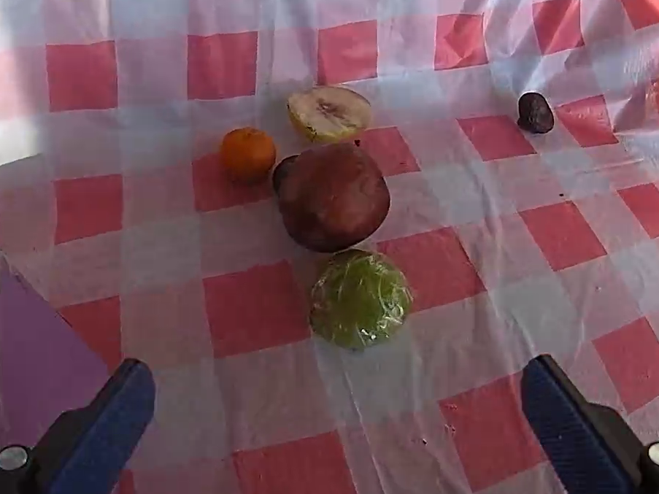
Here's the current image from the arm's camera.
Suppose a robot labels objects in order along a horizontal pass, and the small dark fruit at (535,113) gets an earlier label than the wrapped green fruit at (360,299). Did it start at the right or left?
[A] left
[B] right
[B]
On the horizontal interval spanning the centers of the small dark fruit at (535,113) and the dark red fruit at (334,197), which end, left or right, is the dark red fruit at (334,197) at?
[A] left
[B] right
[A]
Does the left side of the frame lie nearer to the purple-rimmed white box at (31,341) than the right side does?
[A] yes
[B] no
[A]
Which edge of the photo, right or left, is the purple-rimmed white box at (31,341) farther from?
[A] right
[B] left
[A]
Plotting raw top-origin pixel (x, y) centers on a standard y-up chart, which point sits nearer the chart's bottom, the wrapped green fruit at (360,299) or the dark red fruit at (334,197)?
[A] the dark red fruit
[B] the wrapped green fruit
[A]
